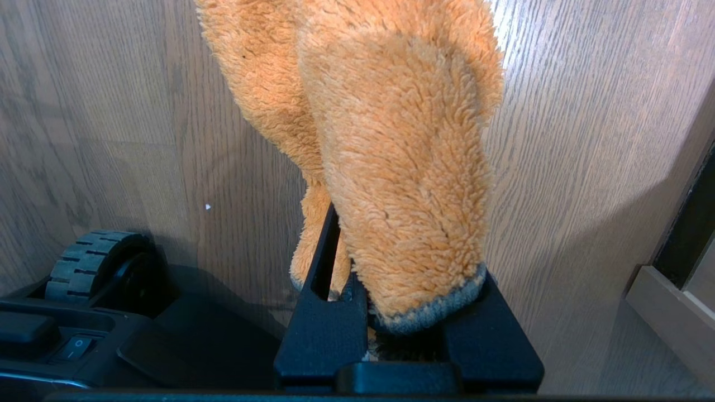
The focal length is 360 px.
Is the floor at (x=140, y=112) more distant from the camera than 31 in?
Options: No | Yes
No
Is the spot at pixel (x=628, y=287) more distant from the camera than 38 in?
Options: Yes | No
No
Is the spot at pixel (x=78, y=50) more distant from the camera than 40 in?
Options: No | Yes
No
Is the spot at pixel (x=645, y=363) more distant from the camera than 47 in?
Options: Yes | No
No
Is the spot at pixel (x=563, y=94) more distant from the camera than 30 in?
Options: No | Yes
No
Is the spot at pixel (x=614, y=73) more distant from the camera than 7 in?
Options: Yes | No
Yes
